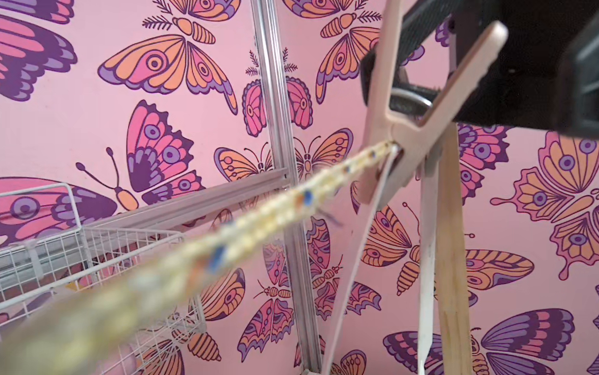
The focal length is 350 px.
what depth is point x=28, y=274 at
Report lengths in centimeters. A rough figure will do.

31 centimeters

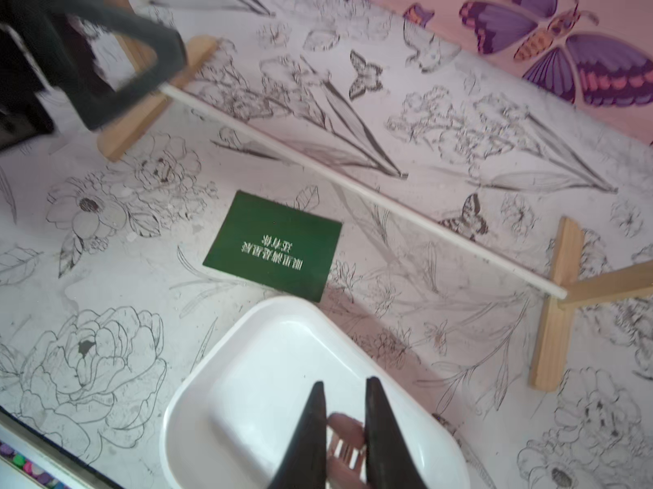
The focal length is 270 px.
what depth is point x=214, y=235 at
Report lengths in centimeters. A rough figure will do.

35 centimeters

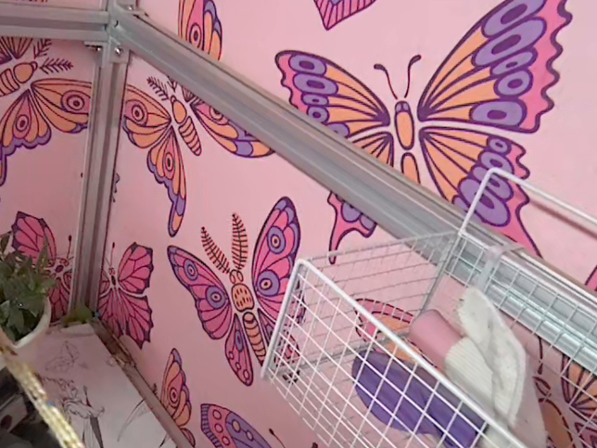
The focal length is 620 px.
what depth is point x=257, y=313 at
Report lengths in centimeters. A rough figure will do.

67 centimeters

